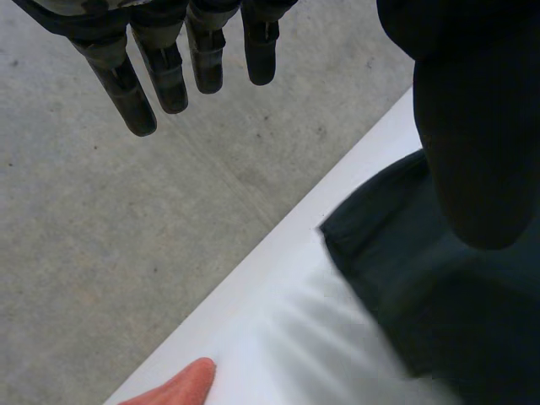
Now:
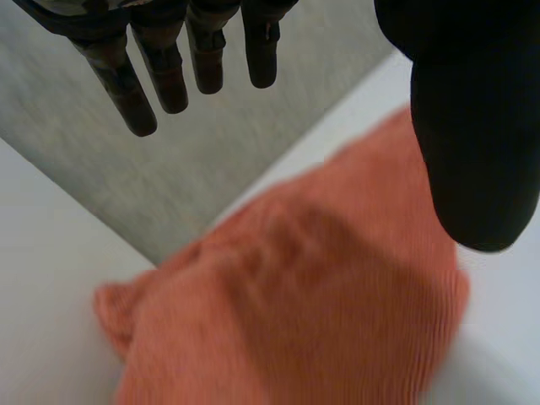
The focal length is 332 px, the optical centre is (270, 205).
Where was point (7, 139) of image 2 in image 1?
out of view
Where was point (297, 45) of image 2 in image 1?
[168, 244]
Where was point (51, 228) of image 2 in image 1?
out of view
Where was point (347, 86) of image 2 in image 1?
[220, 273]
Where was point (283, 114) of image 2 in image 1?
[157, 306]
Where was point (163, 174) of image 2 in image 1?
[29, 380]
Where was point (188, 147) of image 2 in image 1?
[59, 349]
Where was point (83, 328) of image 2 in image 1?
out of view
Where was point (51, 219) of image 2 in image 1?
out of view
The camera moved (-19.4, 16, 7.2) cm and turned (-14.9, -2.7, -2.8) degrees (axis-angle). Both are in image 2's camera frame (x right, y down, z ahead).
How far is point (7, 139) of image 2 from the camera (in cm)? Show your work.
Same point in image 1: out of view, so can't triangulate
Depth ≈ 44.0 cm
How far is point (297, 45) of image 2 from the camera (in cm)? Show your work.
Same point in image 1: (168, 244)
Lens distortion: small
Corrected for the turn = (168, 244) rotated by (14.9, 2.7, 2.8) degrees = (185, 153)
Disparity in x = 185 - 297 = -112 px
Pixels from centre = 185 - 270 = -85 px
Depth = (focal length * move right - pixels from centre * move ahead) / disparity = (332 * (-19.4) - (-85) * 7.2) / (-112) = (-6440.8 - (-612)) / (-112) = -5828.8 / (-112) = 52.0 cm
